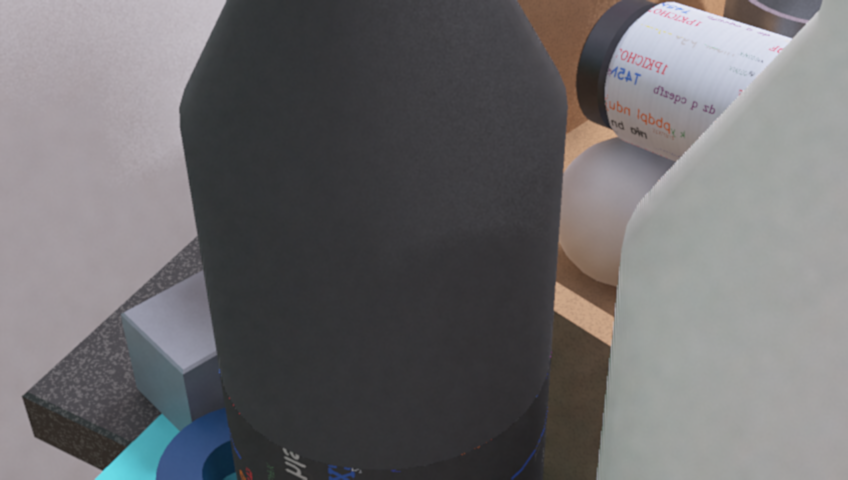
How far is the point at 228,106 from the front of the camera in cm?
27.2

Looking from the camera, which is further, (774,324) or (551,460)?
(551,460)

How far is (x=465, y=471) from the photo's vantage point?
0.32 metres

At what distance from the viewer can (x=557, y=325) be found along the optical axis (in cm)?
41.0

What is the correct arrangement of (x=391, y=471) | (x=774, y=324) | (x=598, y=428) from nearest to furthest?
(x=774, y=324), (x=391, y=471), (x=598, y=428)

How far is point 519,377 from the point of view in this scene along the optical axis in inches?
12.46

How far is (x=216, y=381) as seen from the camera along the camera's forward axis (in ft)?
1.67

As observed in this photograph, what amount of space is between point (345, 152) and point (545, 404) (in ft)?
0.37

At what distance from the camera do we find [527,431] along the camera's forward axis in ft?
1.10

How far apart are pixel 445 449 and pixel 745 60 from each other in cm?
24.6

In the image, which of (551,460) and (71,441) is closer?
(551,460)

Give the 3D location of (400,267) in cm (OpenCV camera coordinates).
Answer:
(-0.5, 0.6, 27.3)

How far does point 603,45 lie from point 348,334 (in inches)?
11.09

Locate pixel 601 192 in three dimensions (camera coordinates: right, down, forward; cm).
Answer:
(7.4, -2.0, 54.9)

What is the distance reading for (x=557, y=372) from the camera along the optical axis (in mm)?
422

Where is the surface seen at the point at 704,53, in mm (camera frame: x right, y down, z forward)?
(108, -72, 505)

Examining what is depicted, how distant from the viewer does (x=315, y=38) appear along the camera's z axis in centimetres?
25.8

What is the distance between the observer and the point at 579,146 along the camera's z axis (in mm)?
671

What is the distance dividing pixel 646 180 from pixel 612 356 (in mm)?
287

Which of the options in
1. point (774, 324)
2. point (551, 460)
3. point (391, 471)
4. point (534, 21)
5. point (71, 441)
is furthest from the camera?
point (534, 21)

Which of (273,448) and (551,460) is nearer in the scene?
(273,448)

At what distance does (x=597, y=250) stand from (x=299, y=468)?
0.852 feet

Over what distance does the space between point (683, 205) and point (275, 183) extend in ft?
0.27
